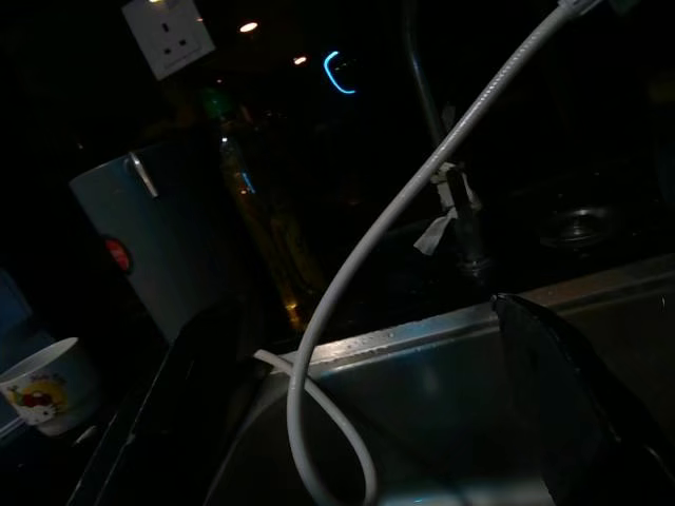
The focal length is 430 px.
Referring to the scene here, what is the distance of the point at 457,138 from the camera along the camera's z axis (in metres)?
0.329

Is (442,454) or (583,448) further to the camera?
(442,454)

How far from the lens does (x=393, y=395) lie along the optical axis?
0.425 meters

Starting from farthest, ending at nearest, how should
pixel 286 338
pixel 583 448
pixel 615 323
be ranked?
pixel 286 338 → pixel 615 323 → pixel 583 448

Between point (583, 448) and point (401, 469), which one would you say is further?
point (401, 469)

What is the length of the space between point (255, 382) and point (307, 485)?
18.7 cm

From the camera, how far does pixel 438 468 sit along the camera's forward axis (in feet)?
1.451

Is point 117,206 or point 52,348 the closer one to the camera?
point 117,206

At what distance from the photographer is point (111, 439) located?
0.063 metres

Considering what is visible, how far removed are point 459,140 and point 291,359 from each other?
0.284m

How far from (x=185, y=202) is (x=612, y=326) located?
0.414 m

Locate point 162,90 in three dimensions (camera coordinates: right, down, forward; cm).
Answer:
(-20.6, -17.7, 49.9)

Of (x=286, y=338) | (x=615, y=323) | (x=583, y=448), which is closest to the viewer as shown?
(x=583, y=448)

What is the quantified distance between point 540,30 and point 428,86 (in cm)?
12.4

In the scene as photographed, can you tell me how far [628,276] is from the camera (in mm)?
374

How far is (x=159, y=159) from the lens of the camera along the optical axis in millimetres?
406

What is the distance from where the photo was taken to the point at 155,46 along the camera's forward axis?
17.71 inches

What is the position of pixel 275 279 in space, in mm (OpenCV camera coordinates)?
(-70, 42, 478)

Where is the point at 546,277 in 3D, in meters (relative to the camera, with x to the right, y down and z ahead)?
(0.196, 0.034, 0.403)

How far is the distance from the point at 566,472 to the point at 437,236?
1.185 ft

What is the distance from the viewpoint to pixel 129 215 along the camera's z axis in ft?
1.335

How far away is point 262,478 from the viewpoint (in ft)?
1.295

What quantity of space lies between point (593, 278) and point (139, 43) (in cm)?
50.8
